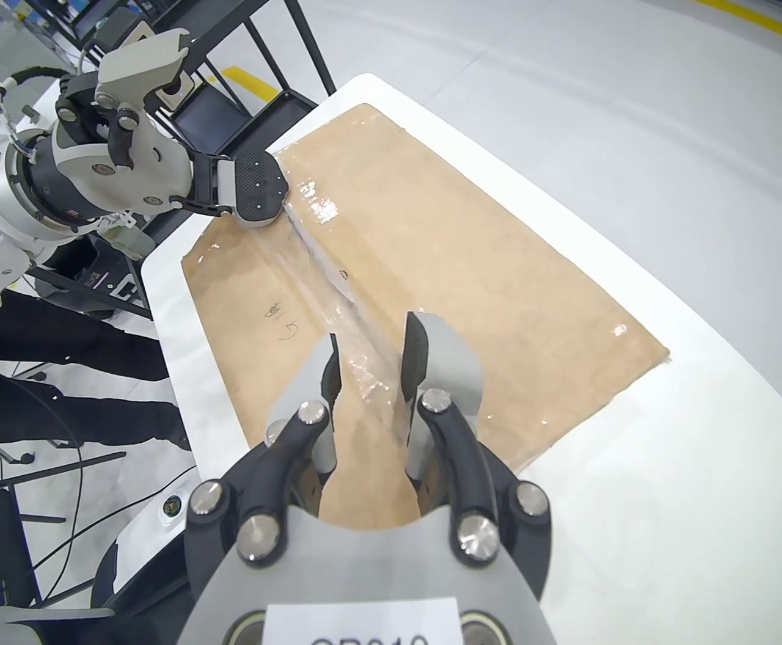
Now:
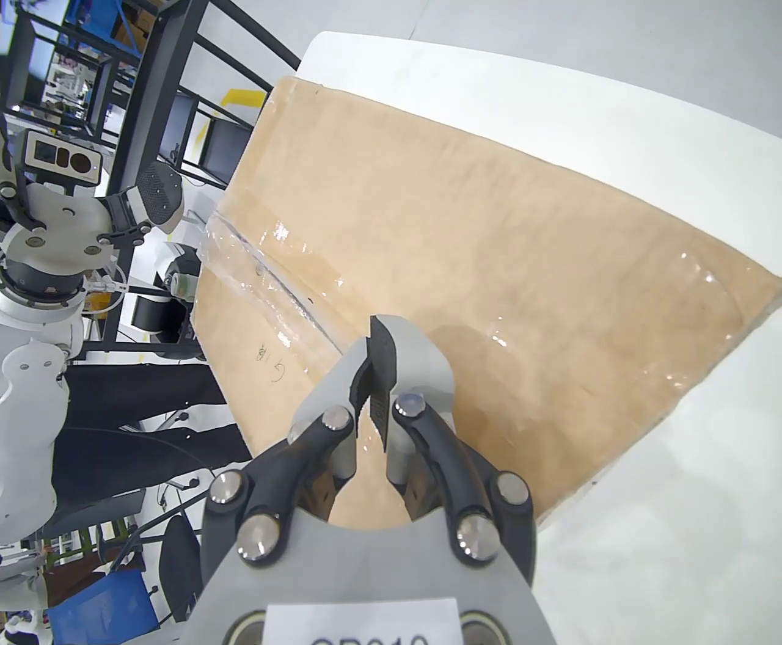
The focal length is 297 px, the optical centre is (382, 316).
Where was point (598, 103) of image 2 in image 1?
[564, 223]
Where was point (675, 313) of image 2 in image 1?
[614, 351]
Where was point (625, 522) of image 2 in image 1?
hidden
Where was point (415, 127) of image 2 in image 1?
[476, 193]
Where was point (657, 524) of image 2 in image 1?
hidden
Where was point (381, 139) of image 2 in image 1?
[448, 189]
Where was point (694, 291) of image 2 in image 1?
[623, 345]
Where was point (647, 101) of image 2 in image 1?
[595, 233]
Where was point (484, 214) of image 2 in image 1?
[515, 265]
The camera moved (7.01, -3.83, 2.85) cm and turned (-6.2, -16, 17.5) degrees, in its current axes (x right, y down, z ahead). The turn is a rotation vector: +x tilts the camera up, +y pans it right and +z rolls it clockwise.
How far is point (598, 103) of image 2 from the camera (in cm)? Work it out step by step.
Match in image 1: (564, 223)
Lens distortion: too large to triangulate
Depth ≈ 23.2 cm
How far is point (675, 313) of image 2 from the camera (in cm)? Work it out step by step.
Match in image 1: (614, 351)
Lens distortion: too large to triangulate
Depth ≈ 8.1 cm
